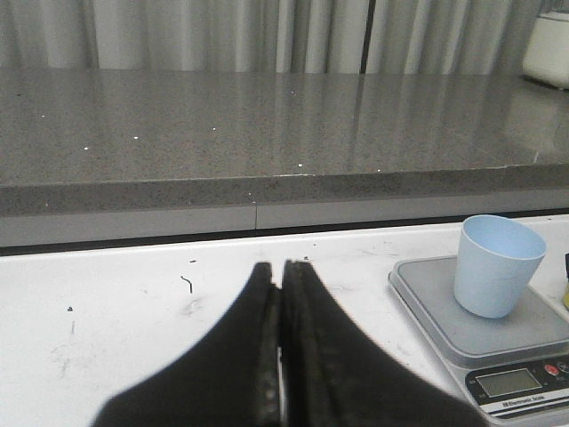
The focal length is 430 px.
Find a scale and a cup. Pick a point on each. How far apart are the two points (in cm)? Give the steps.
Scale: at (507, 362), depth ≈ 41.0 cm
Cup: at (496, 280), depth ≈ 41.1 cm
Offset in the image plane ≈ 7.7 cm
Depth offset = 41.1 − 41.0 = 0.1 cm
Distance = √(offset in the image plane² + depth offset²) = √(7.7² + 0.1²) = 7.7 cm
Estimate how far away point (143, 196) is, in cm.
55.5
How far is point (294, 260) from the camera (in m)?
0.578
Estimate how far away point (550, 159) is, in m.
0.689
